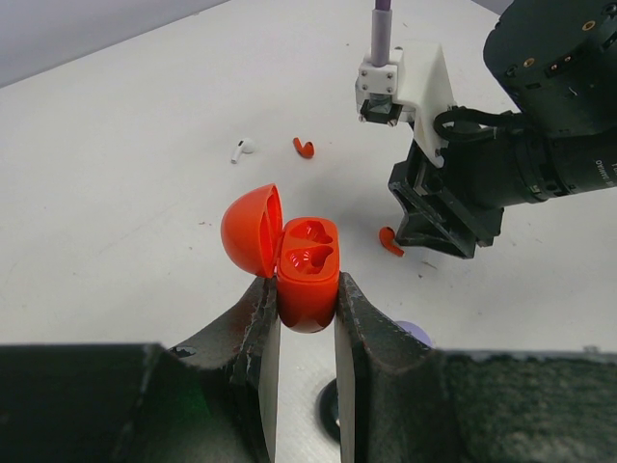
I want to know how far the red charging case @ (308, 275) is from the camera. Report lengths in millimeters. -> Around 120 mm.
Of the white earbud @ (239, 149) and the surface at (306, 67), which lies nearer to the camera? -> Should be the white earbud @ (239, 149).
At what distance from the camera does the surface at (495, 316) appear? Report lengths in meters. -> About 0.336 m.
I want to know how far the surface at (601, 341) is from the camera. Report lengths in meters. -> The camera is 0.334 m from the surface at (601, 341).
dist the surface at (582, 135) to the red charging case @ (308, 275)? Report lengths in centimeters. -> Roughly 17.3 cm.
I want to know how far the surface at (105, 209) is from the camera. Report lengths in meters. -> Roughly 0.351 m.
